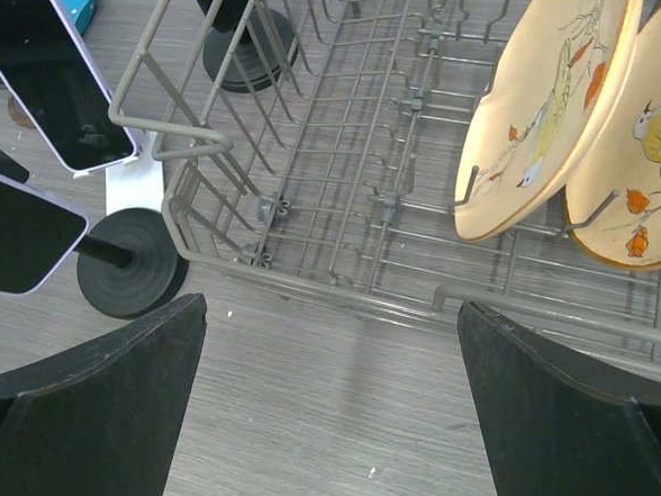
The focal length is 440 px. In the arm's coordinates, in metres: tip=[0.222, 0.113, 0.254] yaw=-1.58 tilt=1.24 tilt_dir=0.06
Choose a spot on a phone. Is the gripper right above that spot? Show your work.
Phone: at (27, 37)
Going straight down, the gripper lands at: (385, 377)
Offset right in the image: about -0.267 m
Offset up in the image: about 0.252 m
Image right, in the arm's axes = (cos(yaw), sin(yaw)) = (cos(-1.58), sin(-1.58)) = (-0.009, -1.000)
Image up, in the arm's axes = (-sin(yaw), cos(yaw)) = (1.000, -0.009)
Move = offset right * image right + offset up * image up = -0.267 * (-0.009, -1.000) + 0.252 * (1.000, -0.009) = (0.254, 0.265) m
New position = tip + move = (0.222, 0.113) + (0.254, 0.265) = (0.476, 0.378) m
Length of the move = sqrt(0.254^2 + 0.265^2) = 0.367 m
Lined up (within 0.02 m)? 0.367 >= 0.02, so no
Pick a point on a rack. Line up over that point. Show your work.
Rack: at (309, 190)
Going straight down, the gripper lands at: (385, 377)
Offset right in the image: about -0.070 m
Offset up in the image: about 0.181 m
Image right, in the arm's axes = (cos(yaw), sin(yaw)) = (cos(-1.58), sin(-1.58)) = (-0.009, -1.000)
Image up, in the arm's axes = (-sin(yaw), cos(yaw)) = (1.000, -0.009)
Move = offset right * image right + offset up * image up = -0.070 * (-0.009, -1.000) + 0.181 * (1.000, -0.009) = (0.182, 0.068) m
New position = tip + move = (0.222, 0.113) + (0.182, 0.068) = (0.404, 0.181) m
Length of the move = sqrt(0.182^2 + 0.068^2) = 0.194 m
Lined up to begin with (within 0.02 m)? 0.194 >= 0.02, so no
